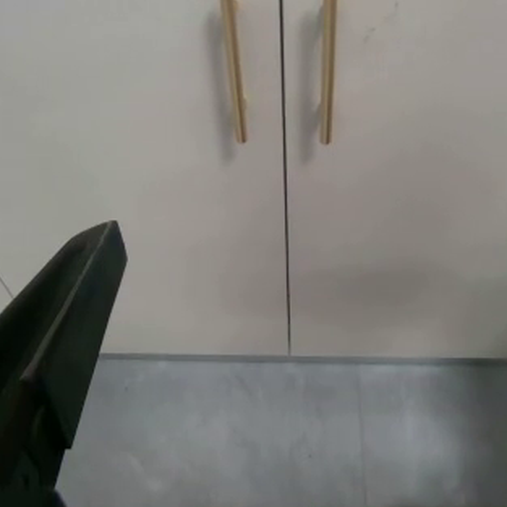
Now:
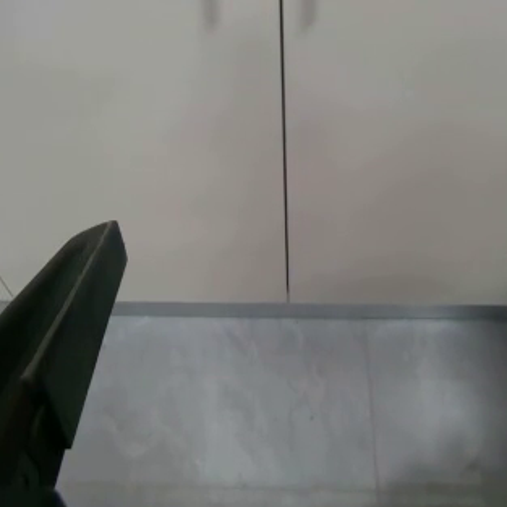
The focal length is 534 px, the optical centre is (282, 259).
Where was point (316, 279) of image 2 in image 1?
[314, 336]
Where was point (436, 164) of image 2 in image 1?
[416, 252]
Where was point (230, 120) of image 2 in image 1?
[242, 222]
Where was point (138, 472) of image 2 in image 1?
[160, 504]
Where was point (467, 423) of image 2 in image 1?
[446, 460]
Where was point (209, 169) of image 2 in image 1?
[224, 256]
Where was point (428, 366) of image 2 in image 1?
[413, 408]
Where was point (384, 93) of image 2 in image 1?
[371, 203]
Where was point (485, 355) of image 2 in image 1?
[464, 397]
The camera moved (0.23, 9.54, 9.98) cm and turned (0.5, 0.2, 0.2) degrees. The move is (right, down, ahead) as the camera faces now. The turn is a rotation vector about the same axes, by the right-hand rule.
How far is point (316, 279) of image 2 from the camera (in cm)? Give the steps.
Match in image 1: (314, 336)
Lens distortion: small
With the camera's turn undone = (314, 336) rotated by (-0.5, -0.2, -0.2) degrees = (312, 341)
Shift in y = 341 - 279 = 62 px
Pixels from centre = 341 - 259 = 82 px
Depth = (focal length · move down - pixels from centre · move ahead) / shift = (534 · 9.54 - 82 · 9.98) / 62 = (5094.36 - 818.36) / 62 = 4276 / 62 = 69.0 cm
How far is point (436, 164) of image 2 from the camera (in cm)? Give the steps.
Match in image 1: (416, 252)
Lens distortion: small
With the camera's turn undone = (416, 252) rotated by (-0.5, -0.2, -0.2) degrees = (414, 256)
Shift in y = 256 - 164 = 92 px
Pixels from centre = 256 - 259 = -3 px
Depth = (focal length · move down - pixels from centre · move ahead) / shift = (534 · 9.54 - (-3) · 9.98) / 92 = (5094.36 - (-29.94)) / 92 = 5124.3 / 92 = 55.7 cm
